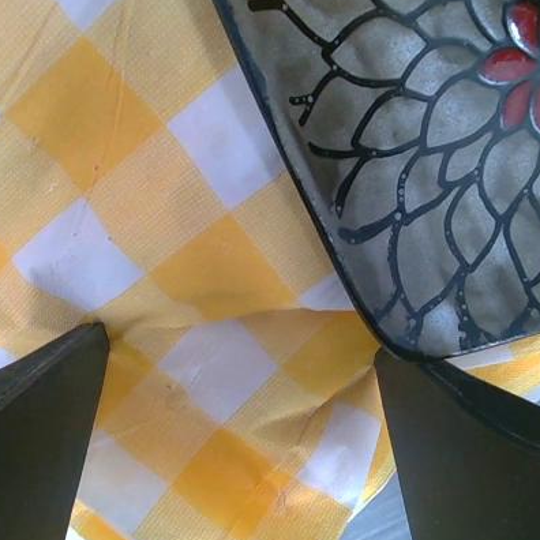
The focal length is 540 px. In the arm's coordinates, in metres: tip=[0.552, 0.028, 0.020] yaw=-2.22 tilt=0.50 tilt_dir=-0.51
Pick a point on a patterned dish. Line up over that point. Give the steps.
Patterned dish: pixel (486, 171)
Going straight down, the gripper lands at: (237, 340)
Gap right in the image ≈ 0.058 m
Gap up in the image ≈ 0.050 m
Image right, in the arm's axes = (cos(yaw), sin(yaw)) = (cos(-2.22), sin(-2.22)) = (-0.605, -0.797)
Image up, in the arm's axes = (-sin(yaw), cos(yaw)) = (0.797, -0.605)
Move = gap right × image right + gap up × image up = 0.058 × (-0.605, -0.797) + 0.050 × (0.797, -0.605) = (0.005, -0.076) m
Goal = tip + move = (0.552, 0.028) + (0.005, -0.076) = (0.557, -0.048) m
Length of the move = √(0.005² + (-0.076)²) = 0.076 m
Lined up before the move (within 0.02 m)? 0.076 ≥ 0.02, so no
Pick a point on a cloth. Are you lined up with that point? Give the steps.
Cloth: pixel (44, 157)
Going straight down, the gripper lands at: (237, 340)
Gap right in the image ≈ -0.044 m
Gap up in the image ≈ 0.051 m
Image right, in the arm's axes = (cos(yaw), sin(yaw)) = (cos(-2.22), sin(-2.22)) = (-0.605, -0.797)
Image up, in the arm's axes = (-sin(yaw), cos(yaw)) = (0.797, -0.605)
Move = gap right × image right + gap up × image up = -0.044 × (-0.605, -0.797) + 0.051 × (0.797, -0.605) = (0.067, 0.004) m
Goal = tip + move = (0.552, 0.028) + (0.067, 0.004) = (0.619, 0.032) m
Length of the move = √(0.067² + 0.004²) = 0.067 m
Lined up (within 0.02 m)? 0.067 ≥ 0.02, so no
